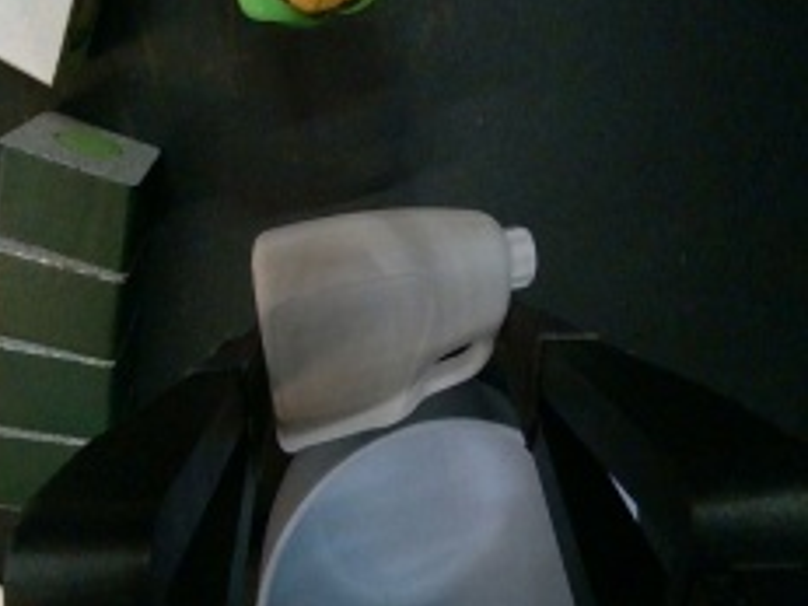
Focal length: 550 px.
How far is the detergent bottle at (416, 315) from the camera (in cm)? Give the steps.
Real size ~ 5.8 cm
Endpoints: (265, 341), (510, 300)
Size in pixels = sqrt((510 - 265)**2 + (341 - 300)**2) = 248 px
Depth = focal length * real size / size in pixels = 550 * 5.8 / 248 = 12.9 cm
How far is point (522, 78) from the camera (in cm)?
20.0
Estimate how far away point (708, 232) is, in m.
0.23
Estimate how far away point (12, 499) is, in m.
0.17
